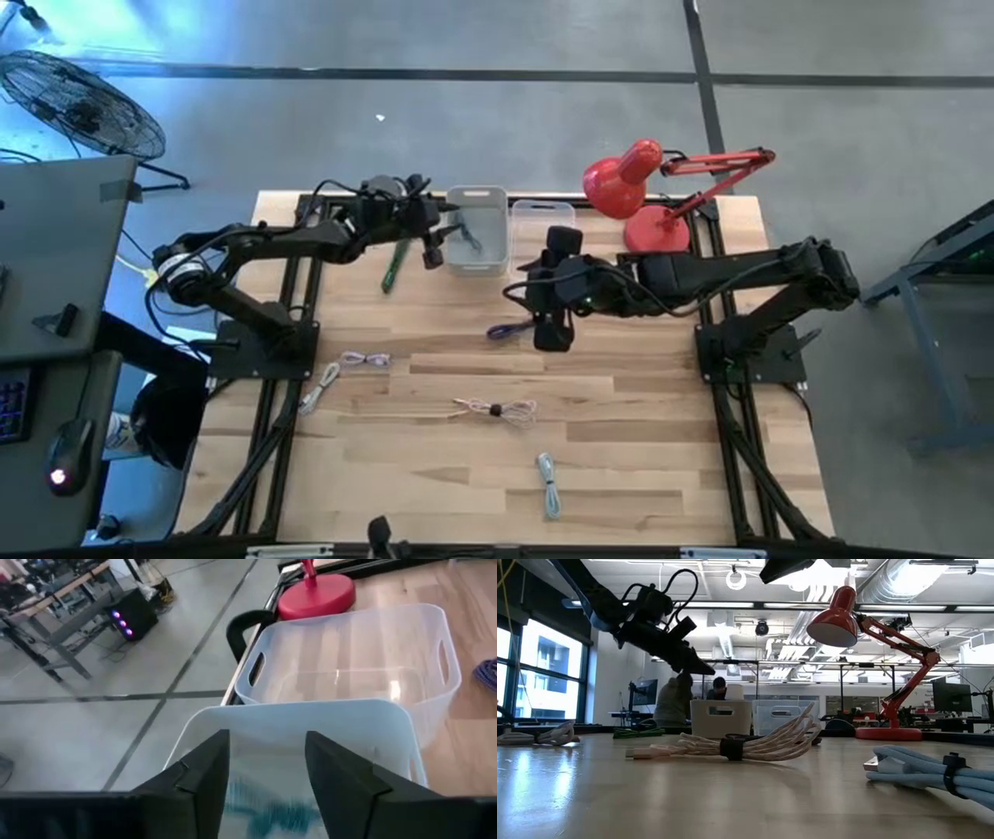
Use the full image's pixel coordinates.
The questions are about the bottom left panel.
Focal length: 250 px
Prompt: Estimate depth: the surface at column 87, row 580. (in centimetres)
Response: 308.1 cm

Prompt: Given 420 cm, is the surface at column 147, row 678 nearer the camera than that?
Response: yep

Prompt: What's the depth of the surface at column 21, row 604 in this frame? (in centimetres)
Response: 269.6 cm

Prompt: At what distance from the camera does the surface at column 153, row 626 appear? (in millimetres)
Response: 3579 mm

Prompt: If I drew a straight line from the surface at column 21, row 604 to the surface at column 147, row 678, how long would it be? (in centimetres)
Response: 168.4 cm

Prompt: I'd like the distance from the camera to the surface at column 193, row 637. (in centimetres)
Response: 282.1 cm

